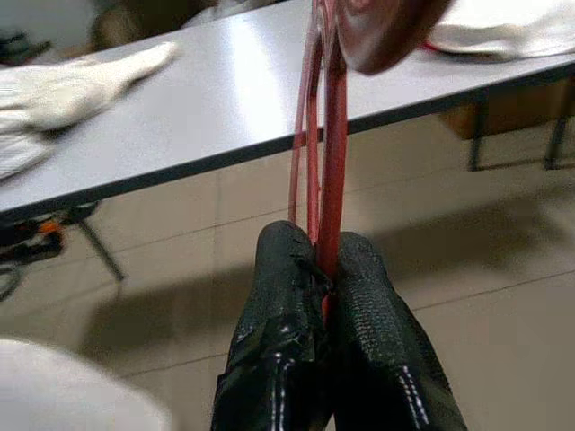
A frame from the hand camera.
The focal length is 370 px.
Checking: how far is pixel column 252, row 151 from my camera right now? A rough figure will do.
In this image, the depth of pixel column 252, row 151 is roughly 34 cm.
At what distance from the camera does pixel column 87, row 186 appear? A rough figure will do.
Along the camera's viewing axis, pixel column 87, row 186 is 35 cm out.
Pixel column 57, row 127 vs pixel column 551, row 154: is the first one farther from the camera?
No.
